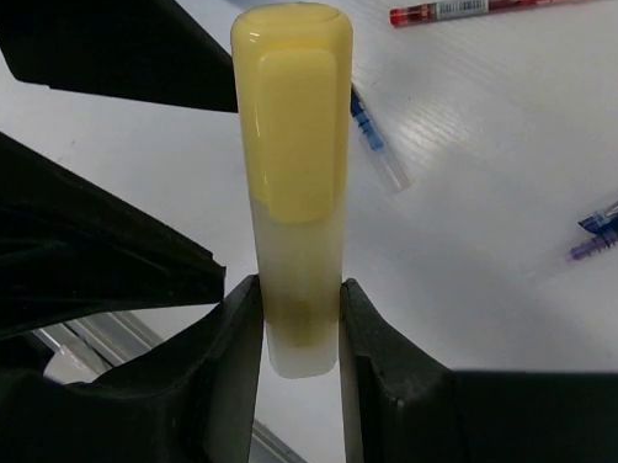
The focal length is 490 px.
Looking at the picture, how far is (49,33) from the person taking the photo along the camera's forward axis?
0.143 metres

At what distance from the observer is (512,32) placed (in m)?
0.281

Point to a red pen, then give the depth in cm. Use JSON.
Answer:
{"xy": [494, 3], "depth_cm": 27.7}

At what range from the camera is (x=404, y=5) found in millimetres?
300

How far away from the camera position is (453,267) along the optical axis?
0.308m

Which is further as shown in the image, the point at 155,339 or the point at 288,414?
the point at 155,339

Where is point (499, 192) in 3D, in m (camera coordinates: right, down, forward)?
(0.117, -0.024, 0.294)

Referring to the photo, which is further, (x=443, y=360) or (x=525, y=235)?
(x=443, y=360)

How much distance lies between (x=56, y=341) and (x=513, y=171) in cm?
39.5

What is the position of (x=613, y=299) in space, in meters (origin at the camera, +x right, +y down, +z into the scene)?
(0.180, 0.040, 0.279)

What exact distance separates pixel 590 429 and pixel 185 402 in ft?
0.159

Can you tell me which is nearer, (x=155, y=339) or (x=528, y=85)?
(x=528, y=85)

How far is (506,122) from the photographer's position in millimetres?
288

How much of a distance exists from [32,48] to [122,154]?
0.246 metres

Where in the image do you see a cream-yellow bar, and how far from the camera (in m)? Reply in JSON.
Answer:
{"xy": [291, 144], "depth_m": 0.101}

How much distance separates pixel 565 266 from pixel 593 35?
134mm

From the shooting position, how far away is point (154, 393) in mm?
63

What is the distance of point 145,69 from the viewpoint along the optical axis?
0.496ft

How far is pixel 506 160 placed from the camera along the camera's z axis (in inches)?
11.42
